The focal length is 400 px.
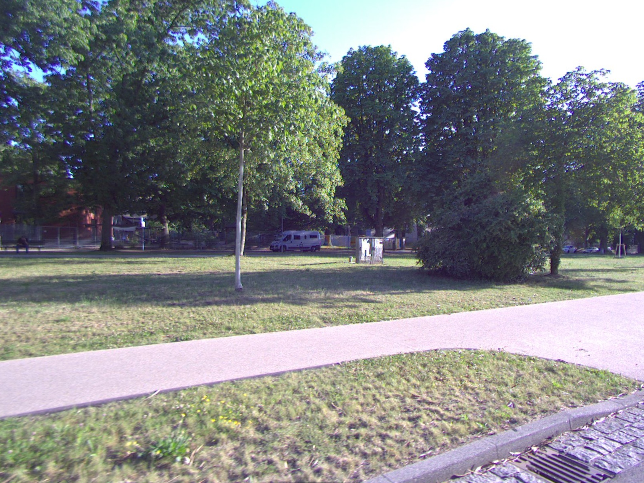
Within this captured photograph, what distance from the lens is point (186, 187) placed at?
27496mm

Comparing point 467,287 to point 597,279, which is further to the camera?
point 597,279

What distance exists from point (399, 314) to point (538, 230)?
683 centimetres

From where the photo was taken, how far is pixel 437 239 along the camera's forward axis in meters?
13.2

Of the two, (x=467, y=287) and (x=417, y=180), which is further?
(x=417, y=180)

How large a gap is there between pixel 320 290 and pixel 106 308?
4.10 m

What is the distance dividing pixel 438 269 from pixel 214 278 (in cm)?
767

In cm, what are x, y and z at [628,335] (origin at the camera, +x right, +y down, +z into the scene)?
(502, 149, 655)

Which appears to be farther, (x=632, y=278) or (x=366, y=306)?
(x=632, y=278)

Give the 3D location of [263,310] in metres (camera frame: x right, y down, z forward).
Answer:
(-1.02, 1.14, 6.82)

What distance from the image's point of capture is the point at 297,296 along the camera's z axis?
7.84 metres

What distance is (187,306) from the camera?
6618 mm

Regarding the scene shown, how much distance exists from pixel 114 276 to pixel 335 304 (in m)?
6.86

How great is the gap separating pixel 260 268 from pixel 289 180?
409 cm

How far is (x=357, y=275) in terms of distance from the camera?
12.2m

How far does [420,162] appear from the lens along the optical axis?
128 ft

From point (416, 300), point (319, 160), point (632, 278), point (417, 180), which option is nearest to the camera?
point (416, 300)

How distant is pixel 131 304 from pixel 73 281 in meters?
3.97

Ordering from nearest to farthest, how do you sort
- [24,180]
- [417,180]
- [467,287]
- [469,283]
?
[467,287], [469,283], [417,180], [24,180]

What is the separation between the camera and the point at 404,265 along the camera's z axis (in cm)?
1635

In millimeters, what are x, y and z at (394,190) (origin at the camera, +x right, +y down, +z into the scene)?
(6845, -4582, 37615)

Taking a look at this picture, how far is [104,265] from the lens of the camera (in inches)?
551

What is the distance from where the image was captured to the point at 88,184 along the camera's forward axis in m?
23.2
